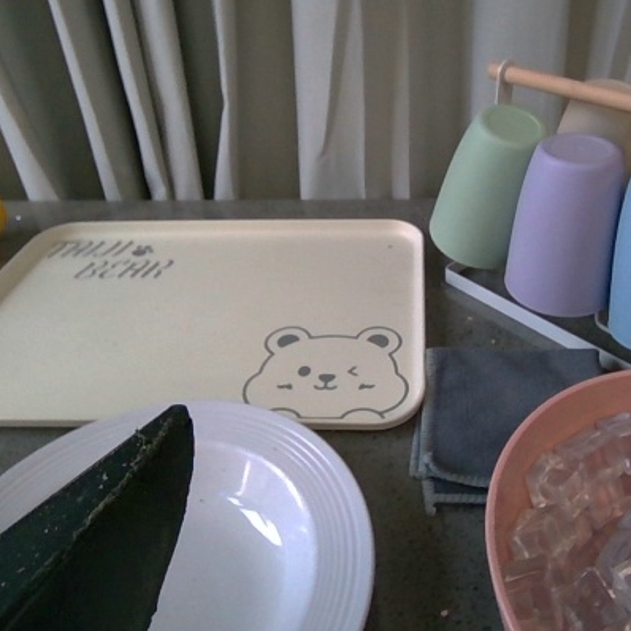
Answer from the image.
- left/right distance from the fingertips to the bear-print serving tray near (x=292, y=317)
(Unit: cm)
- Left 9.9 centimetres
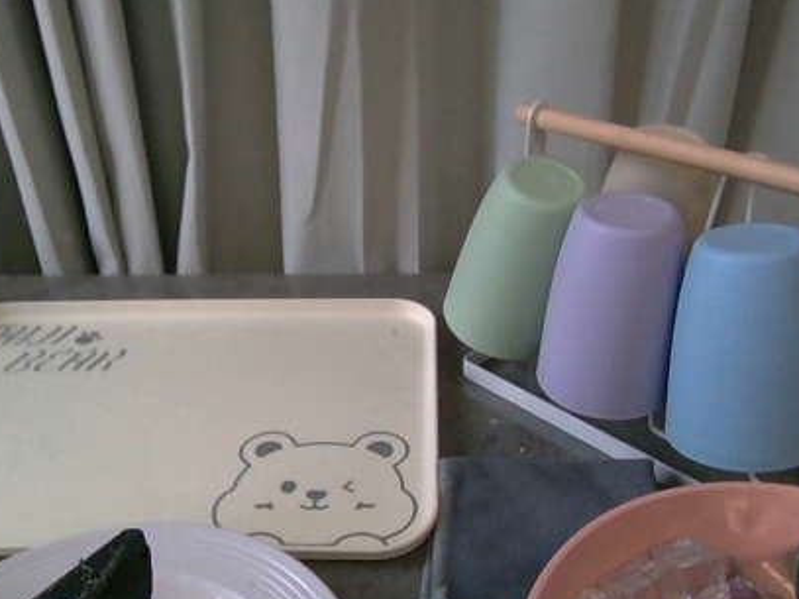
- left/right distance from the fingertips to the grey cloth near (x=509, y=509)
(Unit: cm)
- Right 4.5 centimetres
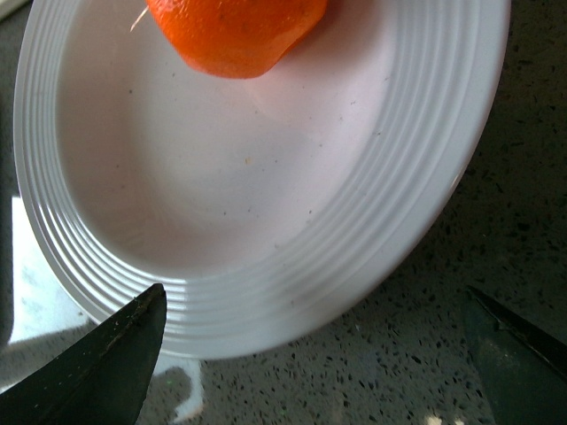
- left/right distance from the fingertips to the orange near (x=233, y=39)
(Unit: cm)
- Left 2.3 centimetres
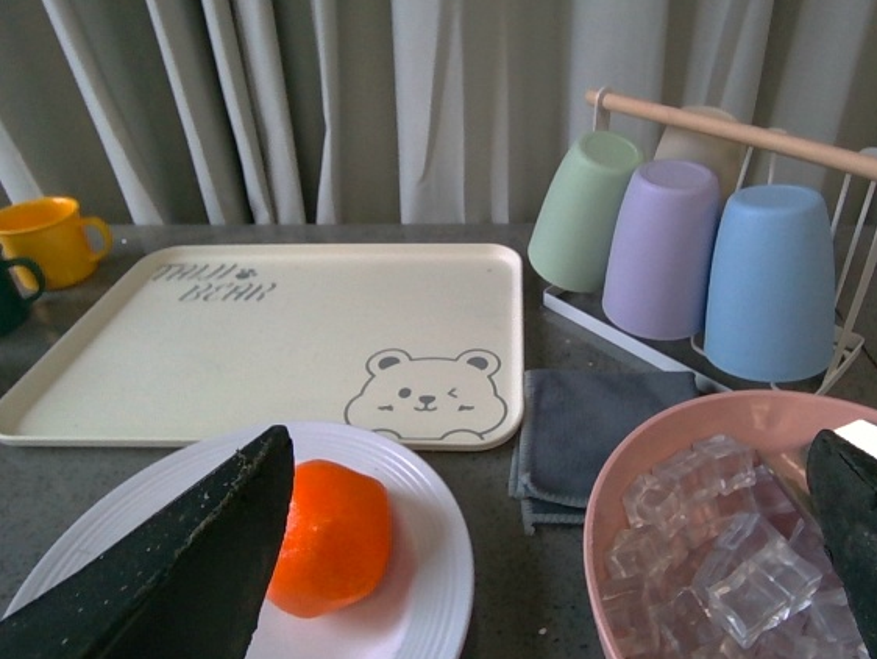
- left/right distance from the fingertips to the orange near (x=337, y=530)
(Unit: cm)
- Left 8.3 centimetres
